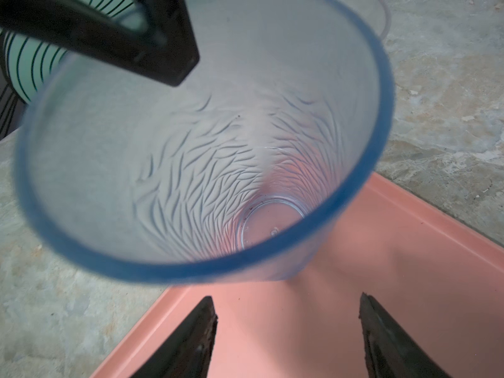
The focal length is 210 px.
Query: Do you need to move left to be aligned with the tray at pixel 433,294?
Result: no
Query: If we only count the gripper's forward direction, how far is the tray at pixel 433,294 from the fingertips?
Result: 3.8 cm
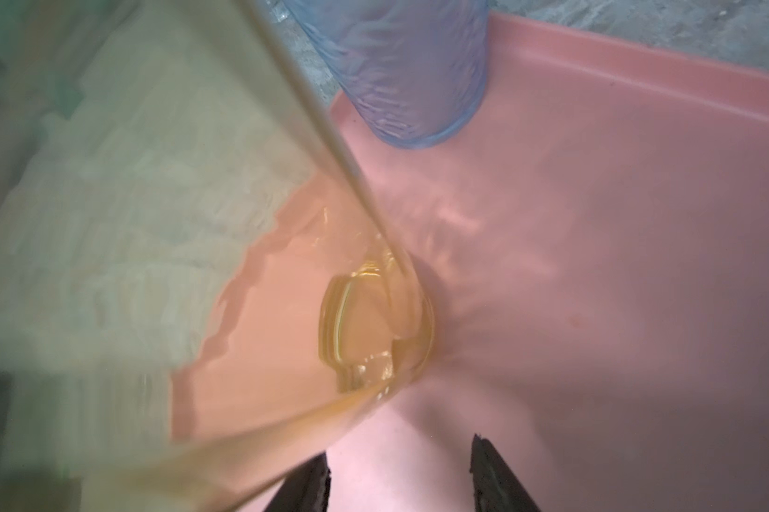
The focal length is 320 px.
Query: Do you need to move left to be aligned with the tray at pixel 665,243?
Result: no
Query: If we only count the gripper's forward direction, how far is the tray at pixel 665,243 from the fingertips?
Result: 5.5 cm
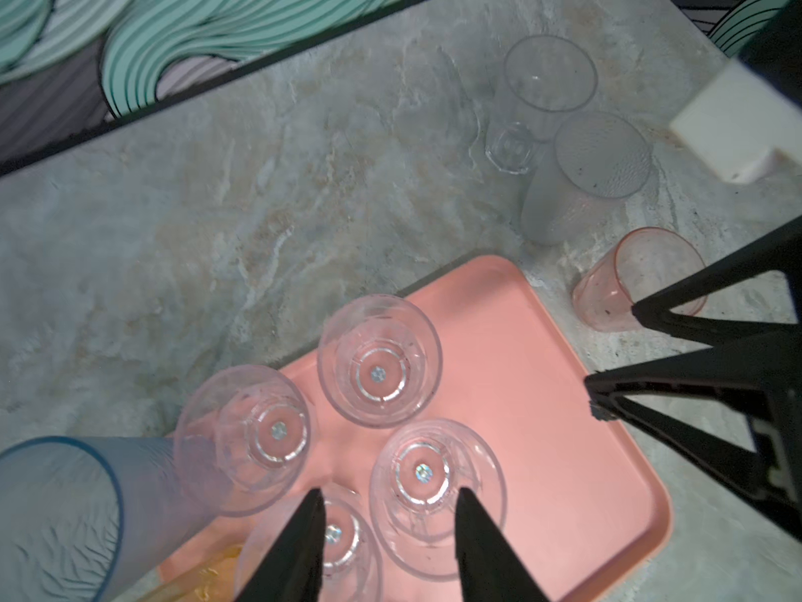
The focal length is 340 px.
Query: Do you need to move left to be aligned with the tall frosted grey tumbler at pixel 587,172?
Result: no
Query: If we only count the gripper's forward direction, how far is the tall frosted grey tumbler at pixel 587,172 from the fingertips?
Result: 21.8 cm
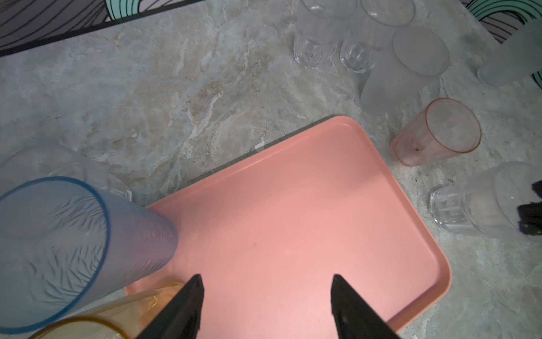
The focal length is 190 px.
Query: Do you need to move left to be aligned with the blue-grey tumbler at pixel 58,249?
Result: yes
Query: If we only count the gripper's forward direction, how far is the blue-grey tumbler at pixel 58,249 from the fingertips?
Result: 4.9 cm
